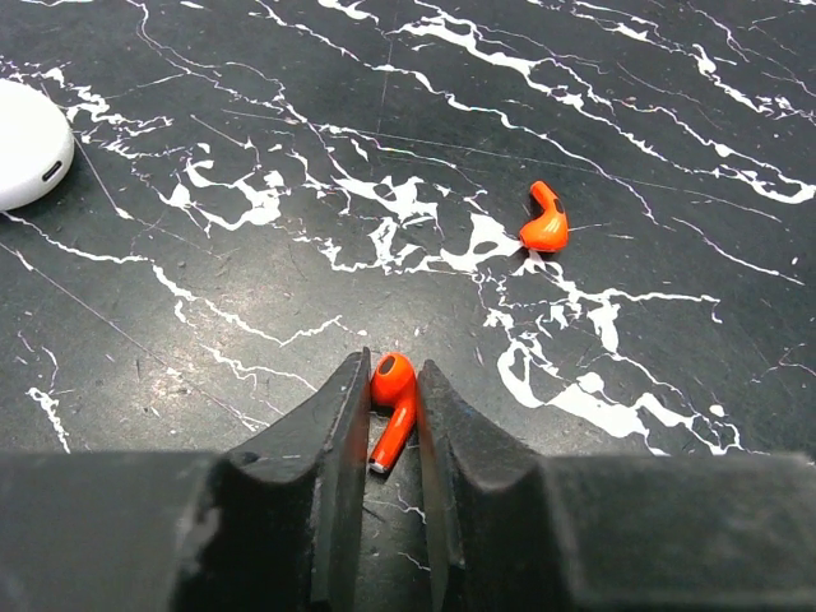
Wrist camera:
1. In the left-right direction, how far is the charging case at (35, 130) from the fingers? Answer in centimeters. Round it.
12 to the left
2. How far forward, along the gripper's axis, is the charging case at (35, 130) from the tips of the jaws? Answer in centimeters. Round it. Leave out the unit.
7
3. Compute the lateral displacement of the earbud at (545, 235) from the center of the fingertips. Answer in centimeters. Round it.
5 to the right
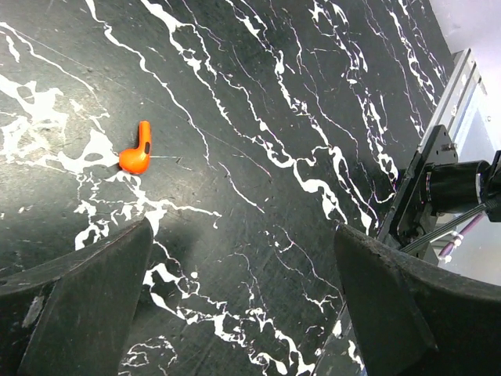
4. In the left-right direction, how far is the earbud at (133, 160) from the fingers? Answer in centimeters. Round it.
6 to the left
5. How far forward, along the gripper's axis, is the earbud at (133, 160) from the tips of the jaws? Answer in centimeters. Round it. Leave out the unit.
4
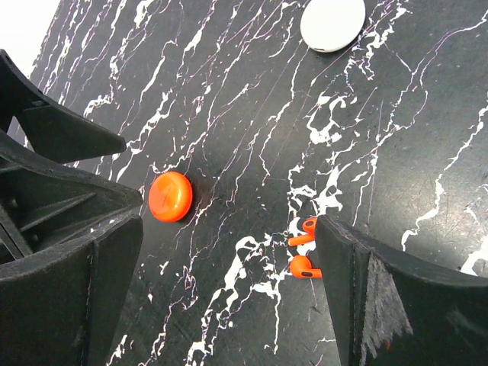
6. In the left-right direction, how far is the white round disc at (331, 24) from the fingers? Answer in centimeters. Round it.
8 to the right
7. How far forward, along the gripper's axis, is the earbud at (300, 264) from the tips of the jaws? Answer in centimeters. Round it. Leave out the unit.
1
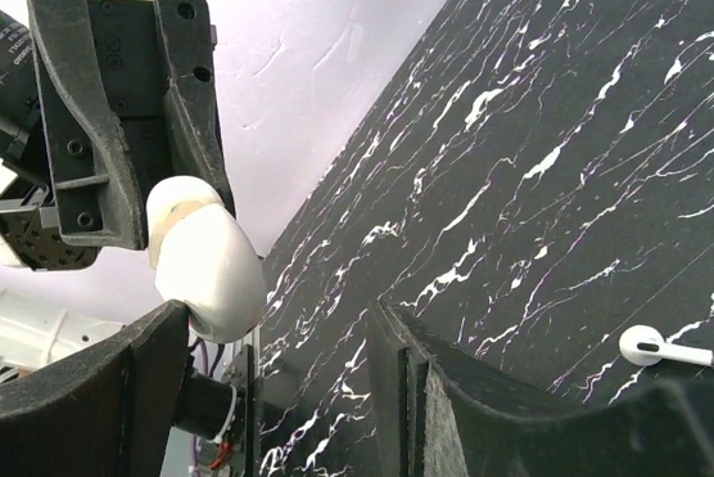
8. In the left-right direction, how far is the white earbud at (644, 347) from the fingers? Answer in centimeters. Round it.
14 to the right
9. How far forward, along the gripper's axis, is the white earbud at (644, 347) from the tips of the jaws? Answer in centimeters. Round it. Leave out the unit.
1
